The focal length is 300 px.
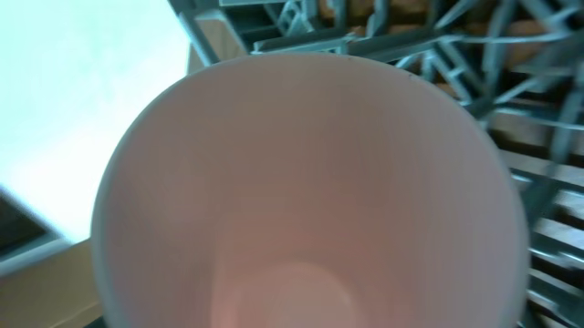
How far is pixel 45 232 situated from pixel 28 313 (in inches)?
9.77

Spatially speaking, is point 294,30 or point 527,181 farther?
point 294,30

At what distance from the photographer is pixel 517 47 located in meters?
0.146

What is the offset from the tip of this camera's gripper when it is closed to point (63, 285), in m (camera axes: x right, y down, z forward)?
(-0.755, 0.377, 0.885)

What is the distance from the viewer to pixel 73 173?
65.5 centimetres

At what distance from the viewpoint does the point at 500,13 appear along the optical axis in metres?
0.145

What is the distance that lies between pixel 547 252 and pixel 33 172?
77.8 centimetres

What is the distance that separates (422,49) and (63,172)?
2.406ft

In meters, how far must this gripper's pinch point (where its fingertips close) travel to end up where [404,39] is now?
0.141

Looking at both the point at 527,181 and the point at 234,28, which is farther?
the point at 234,28

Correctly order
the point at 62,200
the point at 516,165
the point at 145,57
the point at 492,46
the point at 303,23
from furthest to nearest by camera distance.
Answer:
the point at 62,200 → the point at 145,57 → the point at 303,23 → the point at 516,165 → the point at 492,46

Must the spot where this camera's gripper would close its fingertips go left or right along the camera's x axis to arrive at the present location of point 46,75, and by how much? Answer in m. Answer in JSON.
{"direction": "left", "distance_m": 0.338}

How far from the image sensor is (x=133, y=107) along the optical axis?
1.845ft

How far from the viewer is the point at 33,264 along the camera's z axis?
0.971 metres

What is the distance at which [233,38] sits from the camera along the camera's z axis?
265mm

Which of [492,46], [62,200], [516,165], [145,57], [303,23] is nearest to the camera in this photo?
[492,46]

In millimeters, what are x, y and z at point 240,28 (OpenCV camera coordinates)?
(-44, -121, 265)

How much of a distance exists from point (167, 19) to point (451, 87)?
1.338 ft

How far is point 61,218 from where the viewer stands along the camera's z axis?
0.817 meters

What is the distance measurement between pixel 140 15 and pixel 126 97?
178 mm

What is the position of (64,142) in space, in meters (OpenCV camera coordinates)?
(-0.421, -0.038, 0.549)

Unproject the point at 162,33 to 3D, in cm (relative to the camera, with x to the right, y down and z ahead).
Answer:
(-19.2, -19.7, 44.6)

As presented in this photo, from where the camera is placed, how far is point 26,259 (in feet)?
3.166

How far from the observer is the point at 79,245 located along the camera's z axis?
104.0 cm

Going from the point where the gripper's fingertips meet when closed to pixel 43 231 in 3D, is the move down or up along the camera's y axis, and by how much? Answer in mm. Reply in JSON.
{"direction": "down", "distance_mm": 189}

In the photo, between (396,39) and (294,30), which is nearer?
(396,39)

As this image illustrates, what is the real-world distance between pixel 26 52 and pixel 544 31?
0.509m
